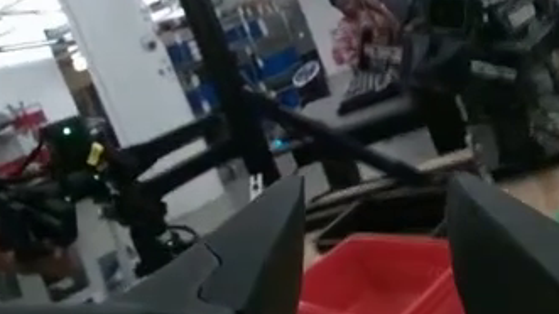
Judging by eye, the point at (x=36, y=78) is 434.4 centimeters from the camera.
The point at (x=504, y=97) sits 69.6 centimeters from the camera.
From the viewpoint of this photo, the point at (x=267, y=149) is 79.8 centimeters away.
Between the point at (x=490, y=102) and the point at (x=377, y=56), the one lying at greater depth is the point at (x=490, y=102).
The straight-line distance between the point at (x=504, y=97) and the point at (x=521, y=259) is 68.5 centimeters.
The distance from the camera to the point at (x=369, y=36) is 60.9 centimeters.
The camera sees the point at (x=521, y=259) at a depth of 7.1 centimeters.
